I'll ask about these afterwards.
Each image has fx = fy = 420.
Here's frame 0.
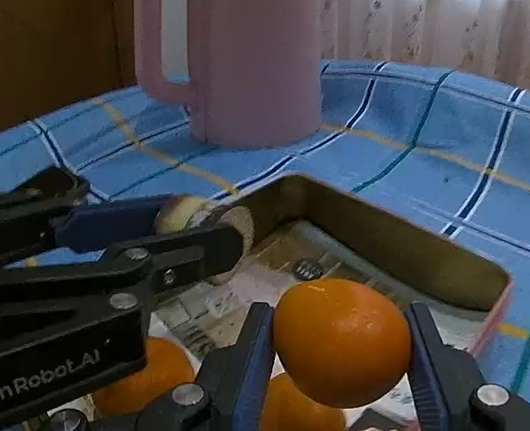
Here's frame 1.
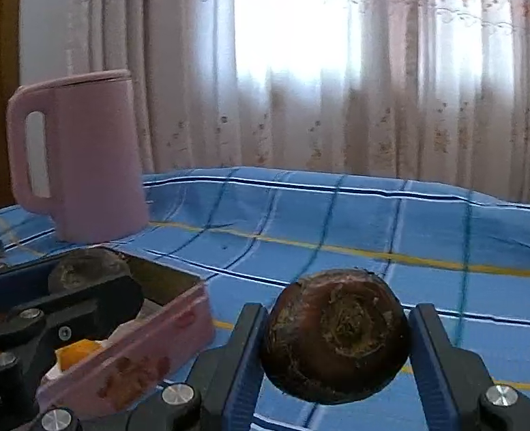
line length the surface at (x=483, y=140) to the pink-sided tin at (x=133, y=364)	2048 millimeters
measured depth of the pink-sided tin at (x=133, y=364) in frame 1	245 millimeters
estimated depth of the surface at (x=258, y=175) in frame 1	556 millimeters
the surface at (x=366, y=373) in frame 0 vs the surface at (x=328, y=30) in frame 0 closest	the surface at (x=366, y=373) in frame 0
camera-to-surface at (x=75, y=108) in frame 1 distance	478 millimeters
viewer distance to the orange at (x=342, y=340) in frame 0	97 millimeters
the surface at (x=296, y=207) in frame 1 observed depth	494 millimeters
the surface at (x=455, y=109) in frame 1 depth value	1664 millimeters
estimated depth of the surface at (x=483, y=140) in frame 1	1861 millimeters
